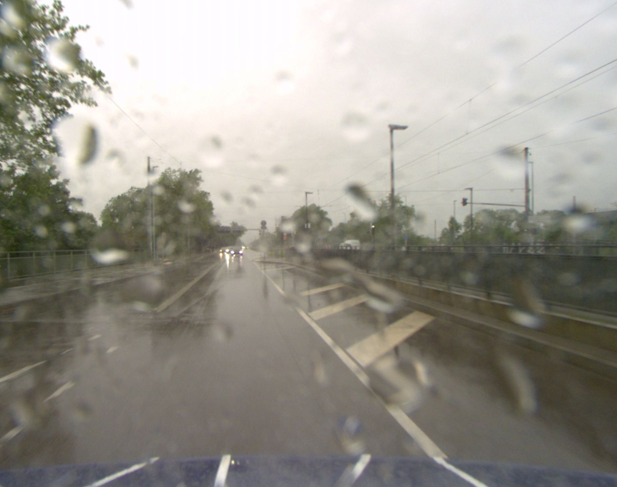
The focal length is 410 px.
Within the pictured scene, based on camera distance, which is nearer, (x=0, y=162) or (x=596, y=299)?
(x=596, y=299)

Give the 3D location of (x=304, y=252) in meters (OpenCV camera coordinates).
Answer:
(-0.69, 0.62, 29.70)

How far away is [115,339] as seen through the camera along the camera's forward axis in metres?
7.15

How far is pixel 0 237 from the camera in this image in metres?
33.1

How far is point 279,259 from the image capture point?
129 feet

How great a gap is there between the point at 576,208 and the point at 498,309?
17968 mm

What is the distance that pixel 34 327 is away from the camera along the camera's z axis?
824cm

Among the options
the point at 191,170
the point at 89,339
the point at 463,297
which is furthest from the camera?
the point at 191,170

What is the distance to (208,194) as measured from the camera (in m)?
75.5

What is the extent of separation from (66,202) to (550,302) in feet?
118

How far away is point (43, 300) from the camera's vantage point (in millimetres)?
11695

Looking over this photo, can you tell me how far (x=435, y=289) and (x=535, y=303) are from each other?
3.38 m

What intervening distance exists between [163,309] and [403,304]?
20.1 feet

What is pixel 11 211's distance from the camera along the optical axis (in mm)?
29141

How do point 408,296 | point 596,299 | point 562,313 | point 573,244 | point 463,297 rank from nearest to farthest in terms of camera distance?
point 596,299, point 562,313, point 463,297, point 408,296, point 573,244

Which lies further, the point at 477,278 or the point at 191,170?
the point at 191,170

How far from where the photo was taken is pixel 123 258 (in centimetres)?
3153

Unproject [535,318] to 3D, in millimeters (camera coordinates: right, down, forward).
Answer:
(3243, 1129, 6975)

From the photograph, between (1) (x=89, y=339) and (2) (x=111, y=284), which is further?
(2) (x=111, y=284)

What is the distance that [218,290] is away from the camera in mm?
14838

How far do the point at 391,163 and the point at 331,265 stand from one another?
8304mm

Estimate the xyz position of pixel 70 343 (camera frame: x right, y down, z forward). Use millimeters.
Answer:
(-4434, 1843, 6898)

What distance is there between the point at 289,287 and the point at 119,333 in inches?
328
